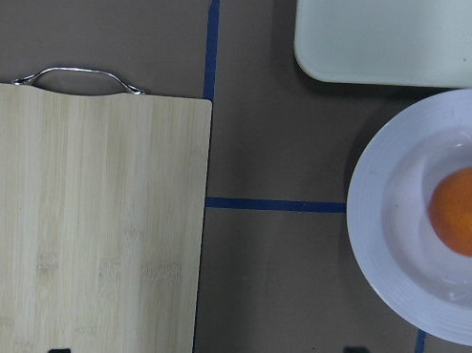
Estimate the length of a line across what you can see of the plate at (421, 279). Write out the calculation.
Physical size ~ 20.5 cm
Edges: (409, 107), (409, 321)
Apparent size = 321 - 107 = 214 px
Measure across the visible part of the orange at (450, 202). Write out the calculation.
Physical size ~ 6.9 cm
Edges: (450, 175), (450, 248)
Apparent size = 248 - 175 = 73 px
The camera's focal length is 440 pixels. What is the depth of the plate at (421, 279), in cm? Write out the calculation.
Distance = focal length * physical size / apparent size = 440 * 20.5 / 214 = 42.1 cm
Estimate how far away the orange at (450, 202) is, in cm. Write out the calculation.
Distance = focal length * physical size / apparent size = 440 * 6.9 / 73 = 41.6 cm
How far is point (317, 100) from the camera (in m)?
0.407
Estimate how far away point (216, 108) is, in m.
0.401
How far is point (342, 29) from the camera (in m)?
0.396
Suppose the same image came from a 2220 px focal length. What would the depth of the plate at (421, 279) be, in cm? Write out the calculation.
Distance = focal length * physical size / apparent size = 2220 * 20.5 / 214 = 212.7 cm
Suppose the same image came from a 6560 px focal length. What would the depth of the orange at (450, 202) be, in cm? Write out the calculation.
Distance = focal length * physical size / apparent size = 6560 * 6.9 / 73 = 620.1 cm
